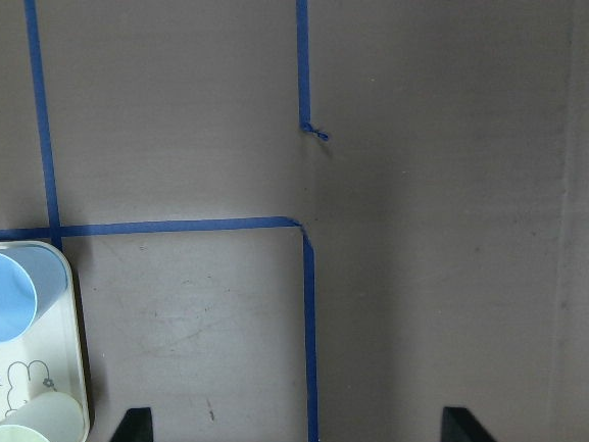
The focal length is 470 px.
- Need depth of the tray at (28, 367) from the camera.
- Maybe 0.475 m.
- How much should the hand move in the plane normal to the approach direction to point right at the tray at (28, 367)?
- Move 0.252 m left and 0.099 m down.
